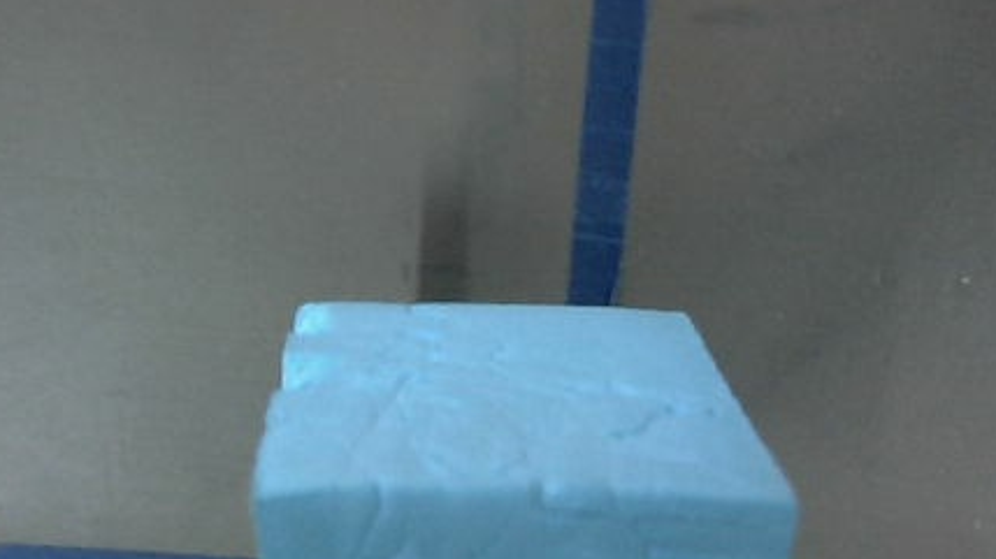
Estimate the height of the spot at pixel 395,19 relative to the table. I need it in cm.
0.0 cm
